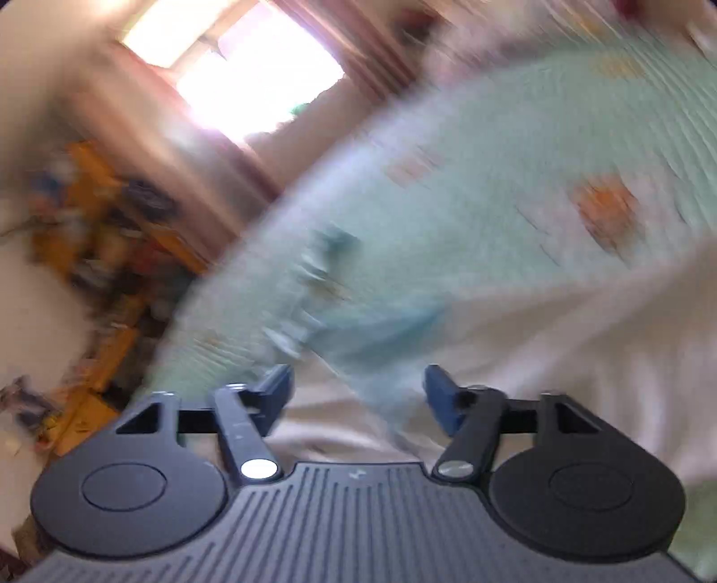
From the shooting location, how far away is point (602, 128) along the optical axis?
215mm

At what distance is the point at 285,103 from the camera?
1989 millimetres

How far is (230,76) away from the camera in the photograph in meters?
2.055

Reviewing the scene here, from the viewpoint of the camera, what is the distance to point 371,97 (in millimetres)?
1918

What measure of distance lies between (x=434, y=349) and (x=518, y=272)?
2.84 inches

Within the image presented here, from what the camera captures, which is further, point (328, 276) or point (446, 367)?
point (328, 276)

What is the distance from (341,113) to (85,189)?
72.62 inches

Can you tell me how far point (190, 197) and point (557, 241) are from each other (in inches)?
90.16

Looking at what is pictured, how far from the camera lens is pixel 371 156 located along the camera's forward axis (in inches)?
30.13

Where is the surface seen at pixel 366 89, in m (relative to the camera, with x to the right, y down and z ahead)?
(0.047, -1.330, 1.891)

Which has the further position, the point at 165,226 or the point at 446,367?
the point at 165,226

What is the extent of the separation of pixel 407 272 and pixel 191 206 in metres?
2.176

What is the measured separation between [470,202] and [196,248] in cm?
225.6

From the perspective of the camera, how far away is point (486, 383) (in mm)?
157

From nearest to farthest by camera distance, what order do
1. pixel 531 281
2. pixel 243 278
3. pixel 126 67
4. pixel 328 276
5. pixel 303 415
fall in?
pixel 531 281 → pixel 303 415 → pixel 328 276 → pixel 243 278 → pixel 126 67

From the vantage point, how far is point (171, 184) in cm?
193.8

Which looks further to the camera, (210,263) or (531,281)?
(210,263)

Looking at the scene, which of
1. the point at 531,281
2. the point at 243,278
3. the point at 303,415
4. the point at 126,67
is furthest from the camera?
the point at 126,67

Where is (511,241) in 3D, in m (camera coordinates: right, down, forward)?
(0.107, -0.037, 0.216)

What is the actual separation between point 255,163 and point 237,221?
40.9 cm

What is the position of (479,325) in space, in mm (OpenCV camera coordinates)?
(71, 18, 188)

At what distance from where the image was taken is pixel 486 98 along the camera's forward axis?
494mm

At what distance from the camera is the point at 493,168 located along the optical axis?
1.004 ft
